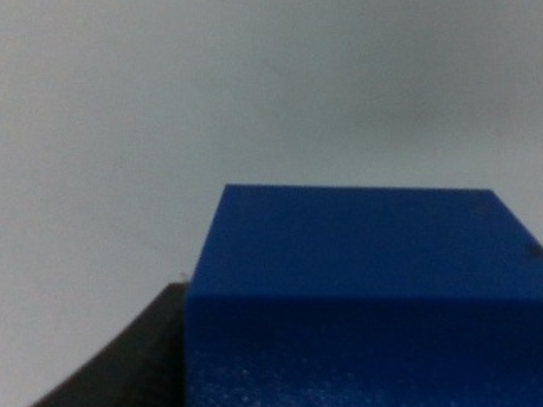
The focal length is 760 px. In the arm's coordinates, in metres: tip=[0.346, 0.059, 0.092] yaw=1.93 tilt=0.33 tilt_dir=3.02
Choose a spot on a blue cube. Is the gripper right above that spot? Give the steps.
Blue cube: at (380, 301)
Going straight down, the gripper lands at: (362, 358)
Gap right in the picture ≈ 0.000 m
Gap up in the picture ≈ 0.011 m
Picture right, in the arm's axes = (cos(yaw), sin(yaw)) = (cos(1.93), sin(1.93)) = (-0.352, 0.936)
Picture up, in the arm's axes = (-sin(yaw), cos(yaw)) = (-0.936, -0.352)
Move = gap right × picture right + gap up × picture up = 0.000 × (-0.352, 0.936) + 0.011 × (-0.936, -0.352) = (-0.010, -0.004) m
Target = tip + move = (0.346, 0.059) + (-0.010, -0.004) = (0.336, 0.055) m
Distance to move = √((-0.010)² + (-0.004)²) = 0.011 m
Lined up (within 0.02 m)? 0.011 < 0.02, so yes
